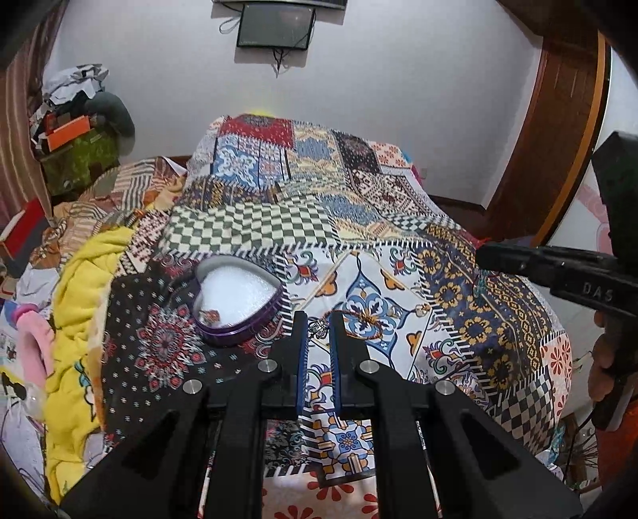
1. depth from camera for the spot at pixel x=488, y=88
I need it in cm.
120.5 cm
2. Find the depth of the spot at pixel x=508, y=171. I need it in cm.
159.4 cm
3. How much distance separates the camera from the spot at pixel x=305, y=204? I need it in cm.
40.2 cm
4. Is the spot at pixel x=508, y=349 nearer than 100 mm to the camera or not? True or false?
False
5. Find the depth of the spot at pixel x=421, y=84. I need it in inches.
48.2 in
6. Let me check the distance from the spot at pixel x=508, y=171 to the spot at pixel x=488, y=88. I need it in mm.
763 mm
